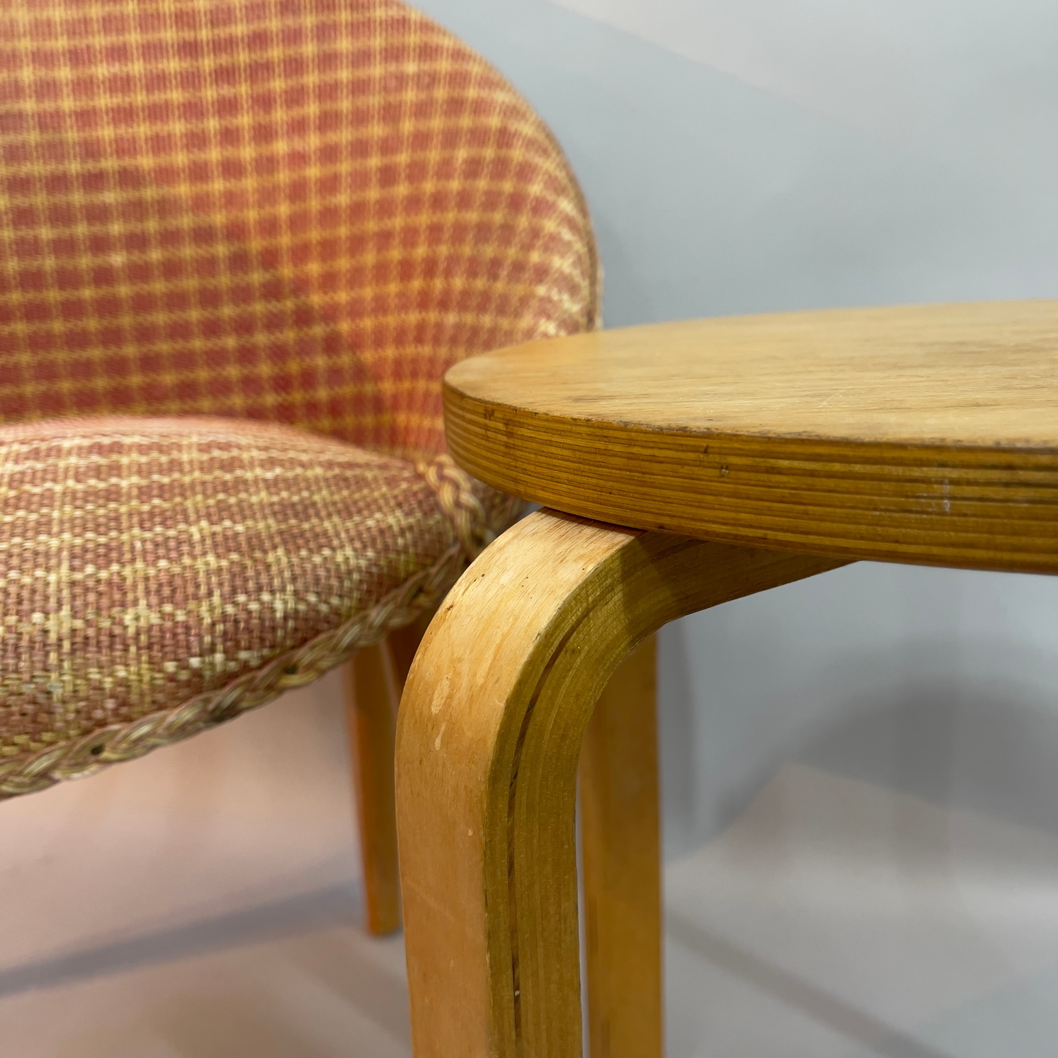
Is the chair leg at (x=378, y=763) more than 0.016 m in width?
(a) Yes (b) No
a
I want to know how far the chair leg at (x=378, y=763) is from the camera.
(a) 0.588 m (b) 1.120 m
b
